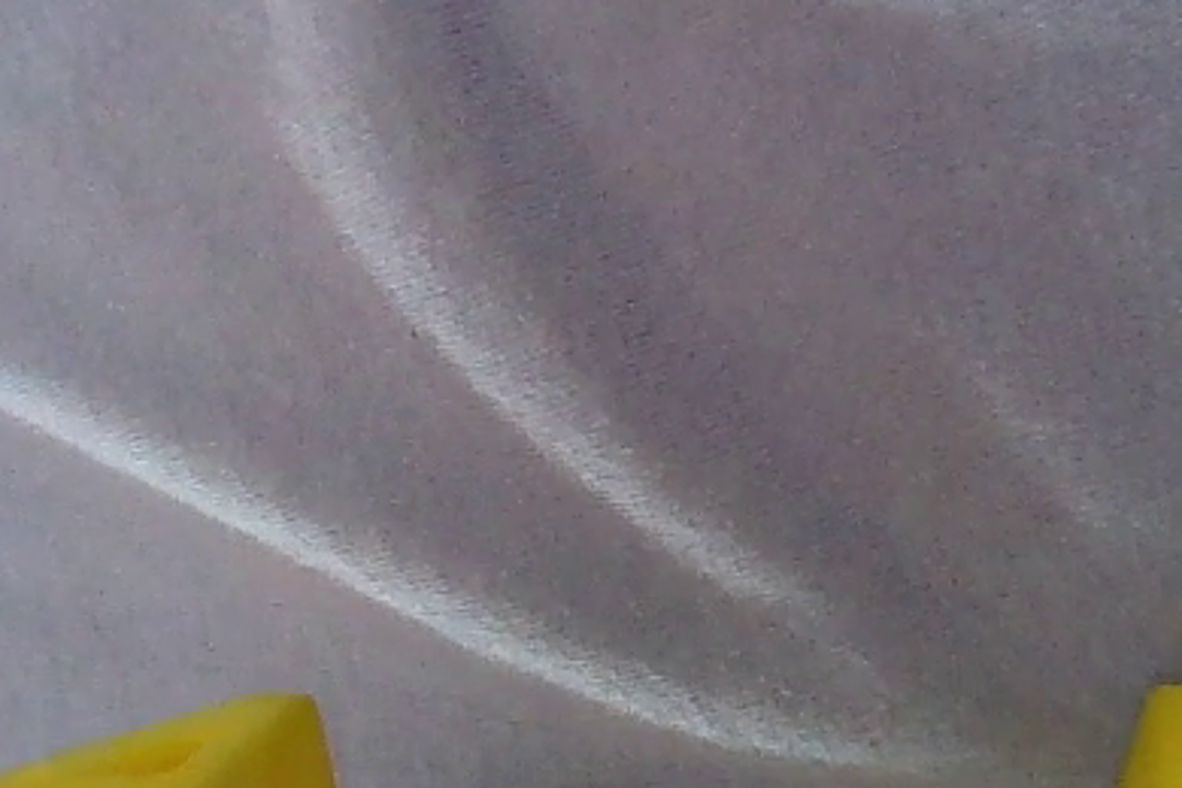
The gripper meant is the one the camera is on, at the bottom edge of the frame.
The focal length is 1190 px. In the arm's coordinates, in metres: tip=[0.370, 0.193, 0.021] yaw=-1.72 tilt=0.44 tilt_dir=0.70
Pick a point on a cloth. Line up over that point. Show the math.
Cloth: at (719, 201)
Going straight down, the gripper lands at: (773, 694)
Gap right in the image ≈ -0.004 m
Gap up in the image ≈ 0.042 m
Image right, in the arm's axes = (cos(yaw), sin(yaw)) = (cos(-1.72), sin(-1.72)) = (-0.149, -0.989)
Image up, in the arm's axes = (-sin(yaw), cos(yaw)) = (0.989, -0.149)
Move = gap right × image right + gap up × image up = -0.004 × (-0.149, -0.989) + 0.042 × (0.989, -0.149) = (0.042, -0.002) m
New position = tip + move = (0.370, 0.193) + (0.042, -0.002) = (0.412, 0.191) m
Length of the move = √(0.042² + (-0.002)²) = 0.042 m
Lined up before the move (within 0.02 m)? 0.042 ≥ 0.02, so no
